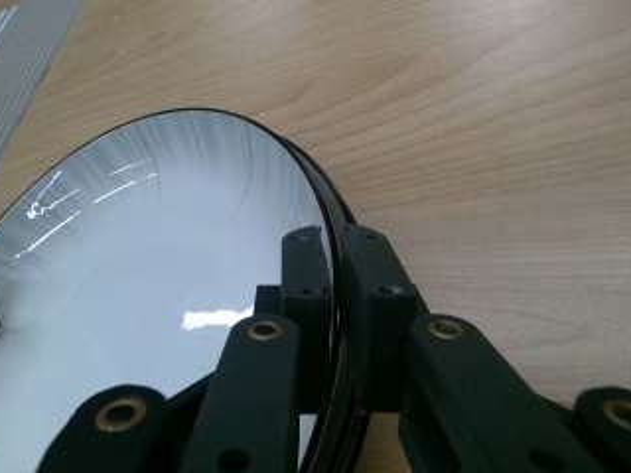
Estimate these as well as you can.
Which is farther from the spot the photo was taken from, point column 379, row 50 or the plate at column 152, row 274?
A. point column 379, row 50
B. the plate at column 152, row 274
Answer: A
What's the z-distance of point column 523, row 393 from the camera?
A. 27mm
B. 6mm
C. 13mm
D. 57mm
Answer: D
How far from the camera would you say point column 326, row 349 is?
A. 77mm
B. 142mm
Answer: A
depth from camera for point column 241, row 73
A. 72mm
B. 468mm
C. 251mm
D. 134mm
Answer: C
